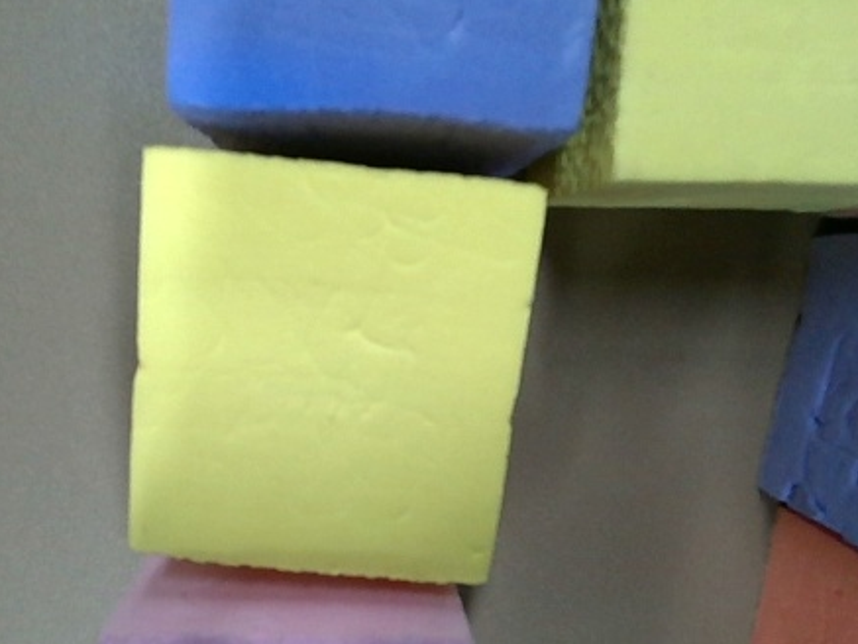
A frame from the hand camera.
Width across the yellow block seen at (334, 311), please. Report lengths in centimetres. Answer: 5.7
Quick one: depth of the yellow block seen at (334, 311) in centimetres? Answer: 11.2
